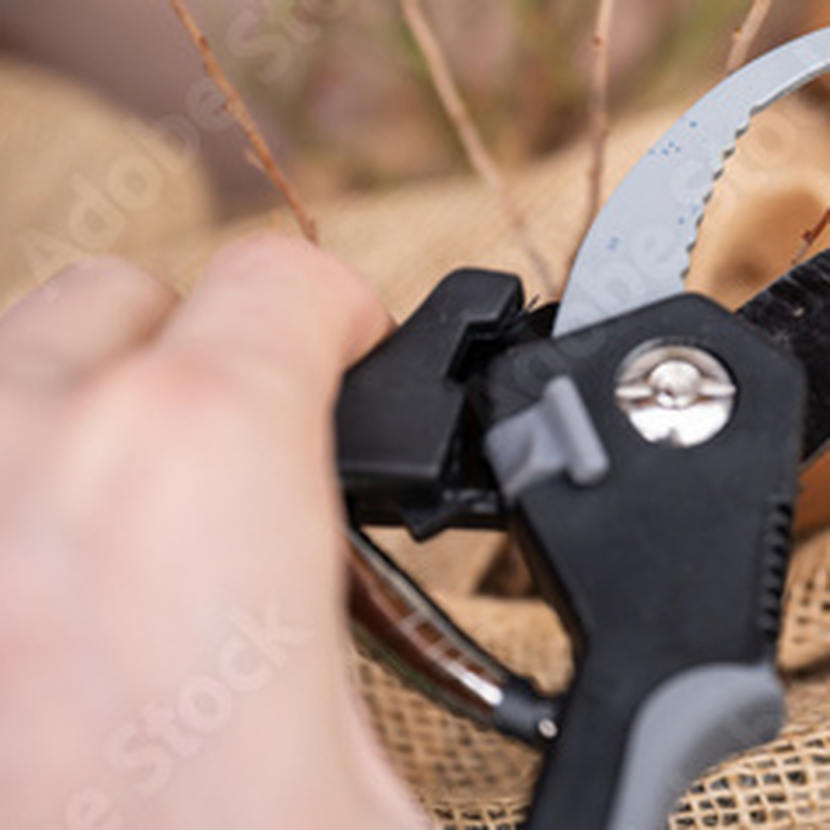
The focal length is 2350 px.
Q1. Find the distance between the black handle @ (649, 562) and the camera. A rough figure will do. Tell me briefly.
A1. Roughly 12 inches.

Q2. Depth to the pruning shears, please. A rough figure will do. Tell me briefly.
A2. 12 inches.

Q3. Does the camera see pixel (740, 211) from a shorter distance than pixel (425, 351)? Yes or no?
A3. No.

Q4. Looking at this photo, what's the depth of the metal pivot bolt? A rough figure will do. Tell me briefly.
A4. Its depth is about 12 inches.

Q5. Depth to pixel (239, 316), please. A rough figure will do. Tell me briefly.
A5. 12 inches from the camera.

